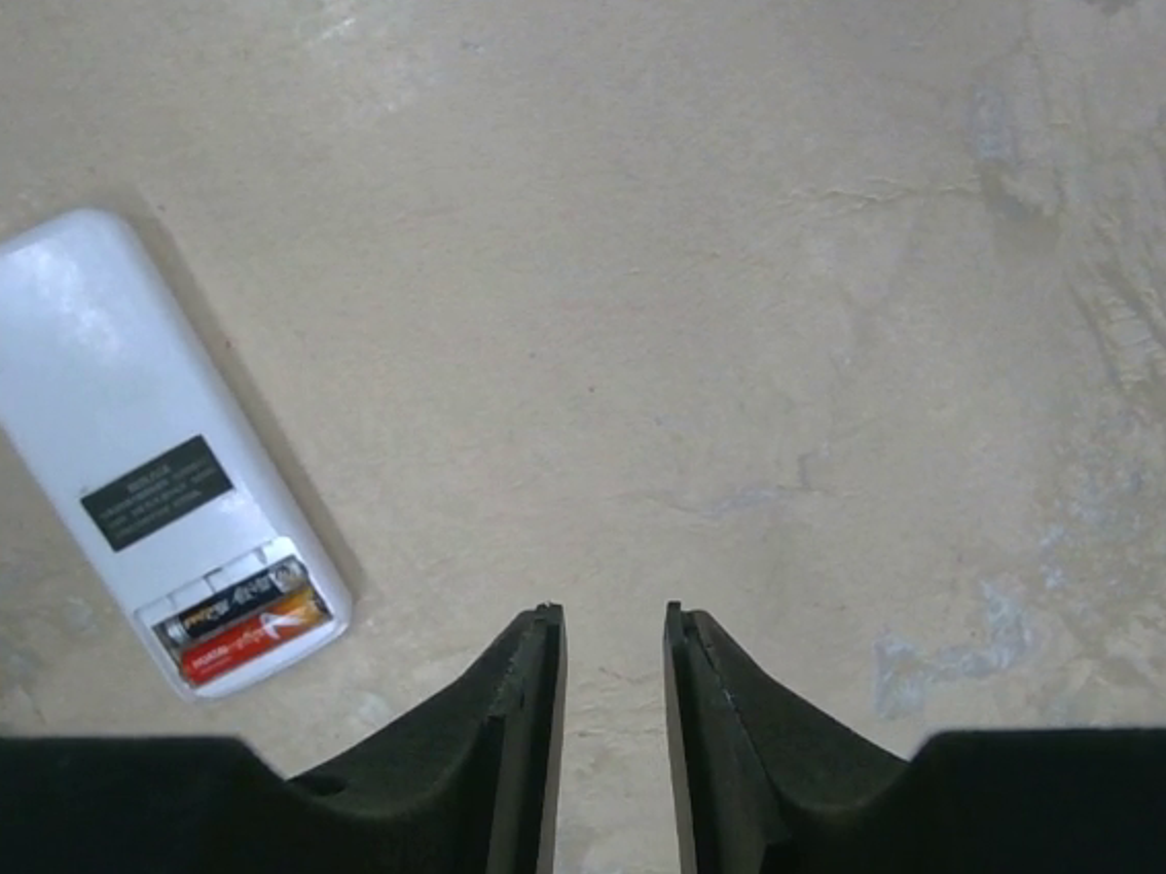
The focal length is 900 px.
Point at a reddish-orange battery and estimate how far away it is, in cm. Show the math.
Location: (293, 615)
Opposite edges: (182, 672), (318, 604)
Apparent size = sqrt((318 - 182)**2 + (672 - 604)**2) = 152 px
Real size ~ 4.2 cm
Distance = focal length * real size / apparent size = 900 * 4.2 / 152 = 24.9 cm
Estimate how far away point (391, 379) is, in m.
0.257
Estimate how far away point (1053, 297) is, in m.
0.277
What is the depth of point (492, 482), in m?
0.265
